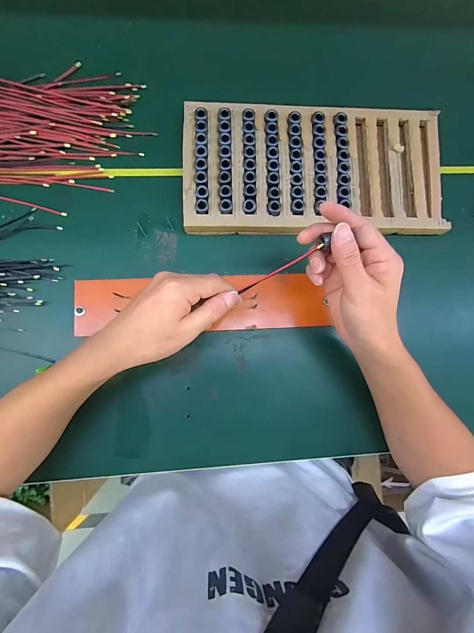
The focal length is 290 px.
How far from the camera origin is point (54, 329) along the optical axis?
367mm

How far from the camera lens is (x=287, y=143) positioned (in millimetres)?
384

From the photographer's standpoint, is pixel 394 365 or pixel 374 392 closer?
pixel 394 365

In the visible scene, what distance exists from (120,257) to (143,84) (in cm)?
25.3

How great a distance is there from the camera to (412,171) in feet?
1.325

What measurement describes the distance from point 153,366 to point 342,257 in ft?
0.842

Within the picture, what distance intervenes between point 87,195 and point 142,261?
0.116 meters

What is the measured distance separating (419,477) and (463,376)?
16.3cm

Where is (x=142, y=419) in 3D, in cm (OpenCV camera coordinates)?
(-11.9, 12.9, 36.3)

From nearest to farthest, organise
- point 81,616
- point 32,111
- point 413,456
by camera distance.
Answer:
point 81,616 < point 413,456 < point 32,111

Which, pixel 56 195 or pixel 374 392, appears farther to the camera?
pixel 56 195

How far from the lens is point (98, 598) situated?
8.03 inches

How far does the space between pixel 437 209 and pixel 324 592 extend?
462 mm

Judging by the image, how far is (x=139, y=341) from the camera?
0.262 meters

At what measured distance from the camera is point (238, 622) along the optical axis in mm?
177

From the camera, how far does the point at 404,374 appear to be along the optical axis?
0.300 metres

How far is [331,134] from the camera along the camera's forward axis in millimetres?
391

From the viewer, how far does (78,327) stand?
36.1 centimetres

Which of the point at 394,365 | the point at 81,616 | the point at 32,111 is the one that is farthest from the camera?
the point at 32,111

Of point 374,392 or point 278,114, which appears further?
point 278,114

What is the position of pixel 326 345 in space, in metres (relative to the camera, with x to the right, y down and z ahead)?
(0.122, 0.039, 0.395)

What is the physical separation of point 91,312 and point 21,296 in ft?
0.303

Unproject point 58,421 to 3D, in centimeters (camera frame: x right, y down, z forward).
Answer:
(-18.2, 10.7, 29.5)
